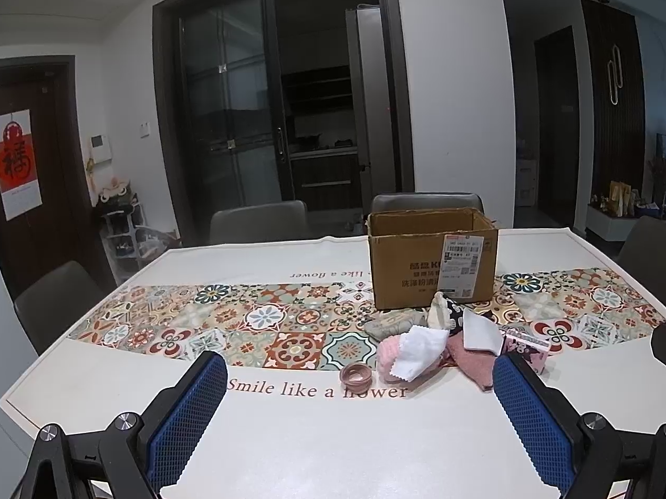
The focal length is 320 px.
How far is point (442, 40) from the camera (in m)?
1.37
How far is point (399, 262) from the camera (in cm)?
56.7
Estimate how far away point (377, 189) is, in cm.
196.0
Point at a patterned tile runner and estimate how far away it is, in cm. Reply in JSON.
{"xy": [257, 325], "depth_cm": 60.0}
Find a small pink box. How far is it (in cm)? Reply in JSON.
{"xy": [534, 349], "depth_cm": 39.2}
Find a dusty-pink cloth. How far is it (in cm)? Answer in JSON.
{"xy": [475, 363], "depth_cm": 43.2}
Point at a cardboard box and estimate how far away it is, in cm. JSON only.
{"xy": [414, 261], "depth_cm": 56.5}
